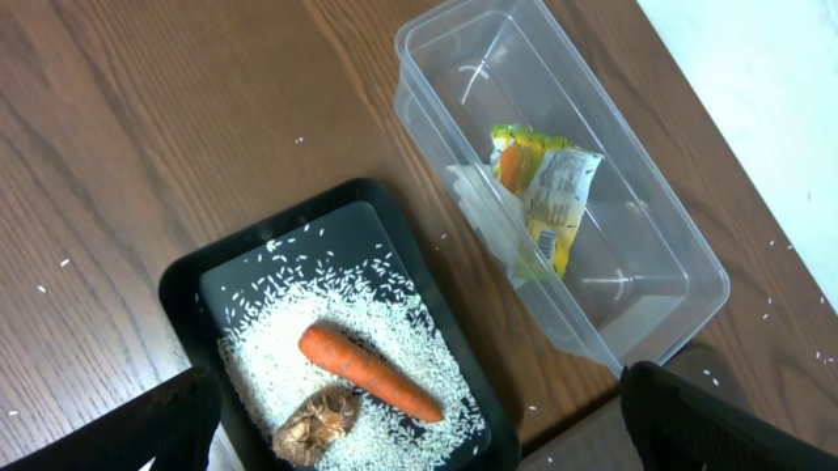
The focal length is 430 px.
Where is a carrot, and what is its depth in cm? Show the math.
Location: (327, 348)
Edges: (303, 336), (440, 410)
Size in the image = sqrt((440 - 303)^2 + (410 - 336)^2) = 156 px
Physical size ≈ 13.1 cm
Depth = focal length * physical size / size in the image = 430 * 13.1 / 156 = 36.1 cm
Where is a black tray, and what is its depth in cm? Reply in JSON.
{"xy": [197, 325], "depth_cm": 33.5}
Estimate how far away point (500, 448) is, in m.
0.368
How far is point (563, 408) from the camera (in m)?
0.398
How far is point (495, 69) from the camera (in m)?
0.429
